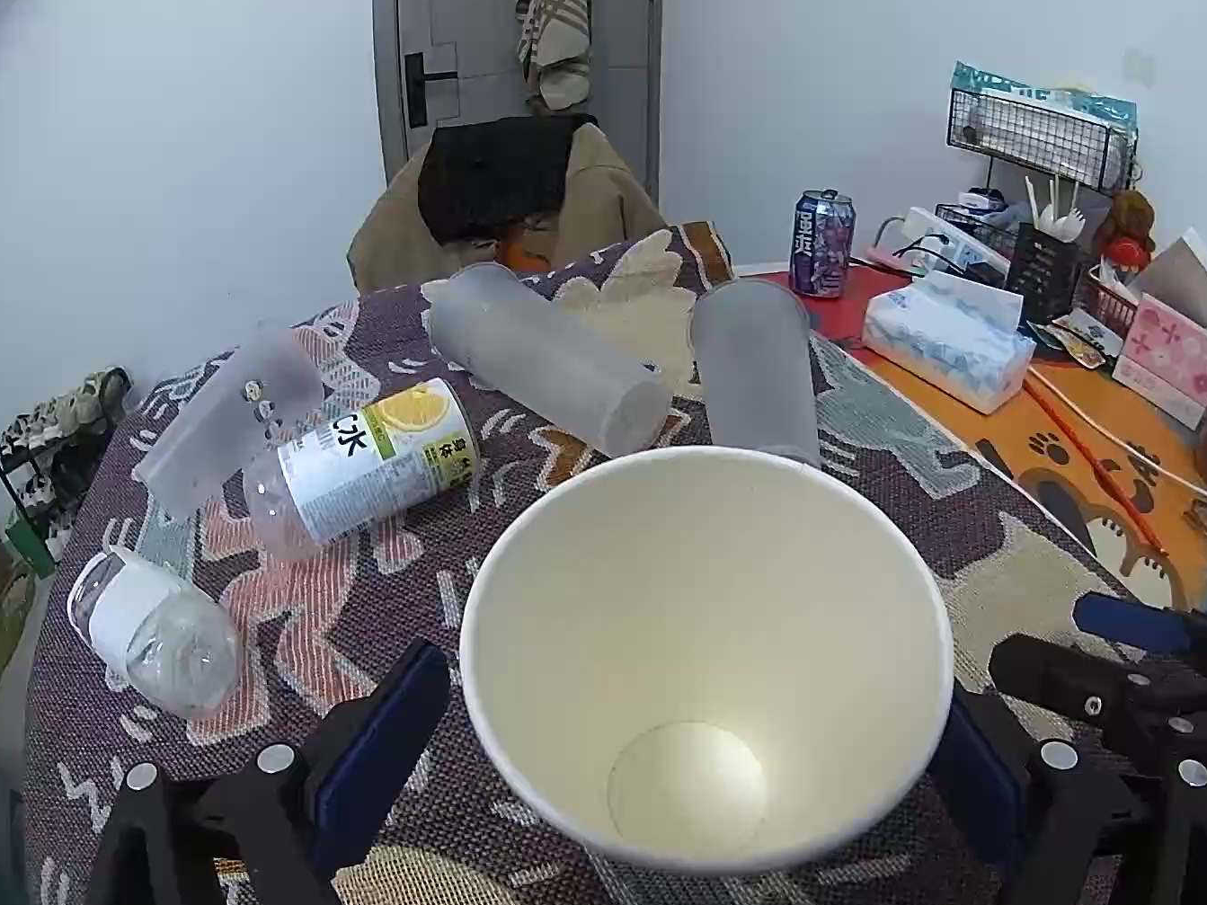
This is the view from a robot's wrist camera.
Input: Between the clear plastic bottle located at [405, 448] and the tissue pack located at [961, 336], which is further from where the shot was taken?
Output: tissue pack
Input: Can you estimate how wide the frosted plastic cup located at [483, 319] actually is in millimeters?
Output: 67
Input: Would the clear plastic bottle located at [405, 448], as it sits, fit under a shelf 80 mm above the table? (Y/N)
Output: Y
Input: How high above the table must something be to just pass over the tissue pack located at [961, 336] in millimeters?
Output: 76
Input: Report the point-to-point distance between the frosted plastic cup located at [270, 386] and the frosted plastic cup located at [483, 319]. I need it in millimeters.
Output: 167
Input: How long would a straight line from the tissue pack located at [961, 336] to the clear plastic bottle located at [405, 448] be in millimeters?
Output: 413
